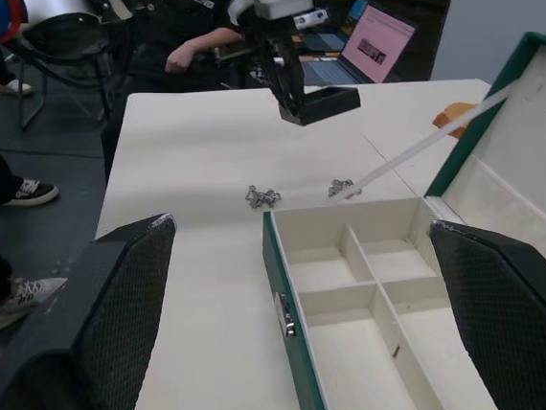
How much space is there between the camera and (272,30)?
0.30 metres

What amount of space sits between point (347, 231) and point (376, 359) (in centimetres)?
12.8

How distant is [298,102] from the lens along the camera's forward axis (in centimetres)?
33.9

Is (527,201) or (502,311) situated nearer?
(502,311)

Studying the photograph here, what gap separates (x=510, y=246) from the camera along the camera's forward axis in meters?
0.08

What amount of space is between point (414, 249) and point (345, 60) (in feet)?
3.43

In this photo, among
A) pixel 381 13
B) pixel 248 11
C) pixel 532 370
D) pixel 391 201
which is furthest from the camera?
pixel 381 13

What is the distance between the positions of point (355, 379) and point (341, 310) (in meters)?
0.06

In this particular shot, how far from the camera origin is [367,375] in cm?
29.5

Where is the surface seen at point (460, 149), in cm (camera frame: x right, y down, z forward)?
(18.8, -5.5, 37.2)

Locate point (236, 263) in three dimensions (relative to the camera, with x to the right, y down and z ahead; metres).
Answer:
(-0.038, 0.061, 0.387)

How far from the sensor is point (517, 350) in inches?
2.72

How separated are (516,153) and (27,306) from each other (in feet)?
4.22

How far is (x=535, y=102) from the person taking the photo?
32.4cm

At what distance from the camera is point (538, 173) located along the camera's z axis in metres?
0.32

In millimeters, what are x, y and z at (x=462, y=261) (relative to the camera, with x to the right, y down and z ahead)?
(45, 14, 89)

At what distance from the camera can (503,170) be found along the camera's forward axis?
0.35 m

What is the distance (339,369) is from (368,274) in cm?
8.5

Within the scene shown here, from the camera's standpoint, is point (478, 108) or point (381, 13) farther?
point (381, 13)

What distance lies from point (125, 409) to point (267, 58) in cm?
30.4

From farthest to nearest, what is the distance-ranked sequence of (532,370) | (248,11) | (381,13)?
(381,13)
(248,11)
(532,370)

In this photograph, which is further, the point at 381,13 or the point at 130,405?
the point at 381,13

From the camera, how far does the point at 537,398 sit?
65 mm
